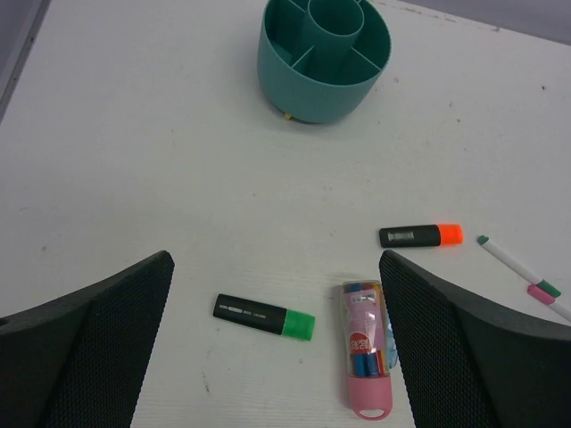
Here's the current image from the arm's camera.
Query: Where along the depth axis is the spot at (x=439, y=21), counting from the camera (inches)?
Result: That's 22.0 inches.
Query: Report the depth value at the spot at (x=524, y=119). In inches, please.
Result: Estimated at 20.9 inches.
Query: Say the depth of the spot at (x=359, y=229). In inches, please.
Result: It's 16.5 inches away.
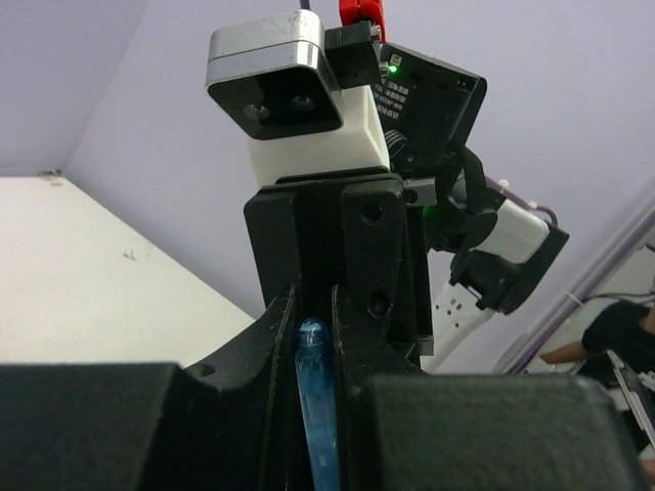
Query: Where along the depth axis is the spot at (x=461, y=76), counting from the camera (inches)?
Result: That's 7.8 inches.
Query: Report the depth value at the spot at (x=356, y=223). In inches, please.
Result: Estimated at 5.7 inches.
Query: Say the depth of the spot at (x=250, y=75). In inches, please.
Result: It's 5.1 inches away.
